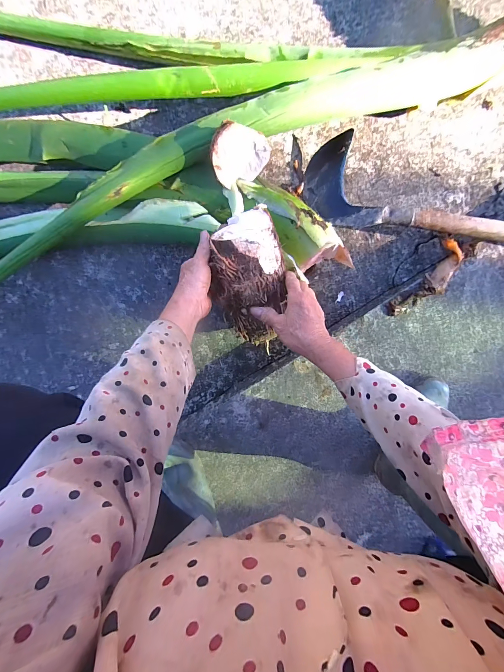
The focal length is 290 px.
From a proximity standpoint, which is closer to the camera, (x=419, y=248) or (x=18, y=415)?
(x=18, y=415)

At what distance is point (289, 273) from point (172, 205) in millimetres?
231

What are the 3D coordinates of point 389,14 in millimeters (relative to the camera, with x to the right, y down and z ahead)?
(236, -550, 494)

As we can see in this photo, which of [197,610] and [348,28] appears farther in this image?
[348,28]

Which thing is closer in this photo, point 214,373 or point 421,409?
point 421,409

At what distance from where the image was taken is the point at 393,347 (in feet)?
1.732

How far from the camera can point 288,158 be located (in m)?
0.526

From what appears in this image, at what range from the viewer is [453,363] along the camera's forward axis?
53.8cm

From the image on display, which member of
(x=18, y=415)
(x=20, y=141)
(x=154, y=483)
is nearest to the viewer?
(x=154, y=483)

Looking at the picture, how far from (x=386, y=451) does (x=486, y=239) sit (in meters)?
0.430

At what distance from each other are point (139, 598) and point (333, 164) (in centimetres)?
59.1

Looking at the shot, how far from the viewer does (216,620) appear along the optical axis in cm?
13.2

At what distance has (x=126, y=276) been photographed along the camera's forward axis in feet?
1.797

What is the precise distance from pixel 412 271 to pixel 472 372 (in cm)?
22.2

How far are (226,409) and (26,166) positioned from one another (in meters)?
0.581

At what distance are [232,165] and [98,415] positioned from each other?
400mm

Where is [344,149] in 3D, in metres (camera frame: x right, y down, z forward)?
(0.157, -0.316, 0.489)

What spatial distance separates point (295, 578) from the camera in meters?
0.163

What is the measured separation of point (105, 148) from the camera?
1.541 ft

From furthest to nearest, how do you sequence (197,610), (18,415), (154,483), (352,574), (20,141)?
(20,141)
(18,415)
(154,483)
(352,574)
(197,610)

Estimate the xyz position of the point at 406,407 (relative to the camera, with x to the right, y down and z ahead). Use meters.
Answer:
(0.151, 0.070, 0.283)

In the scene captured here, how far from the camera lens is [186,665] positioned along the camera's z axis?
4.65 inches

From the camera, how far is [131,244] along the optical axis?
53.9 centimetres
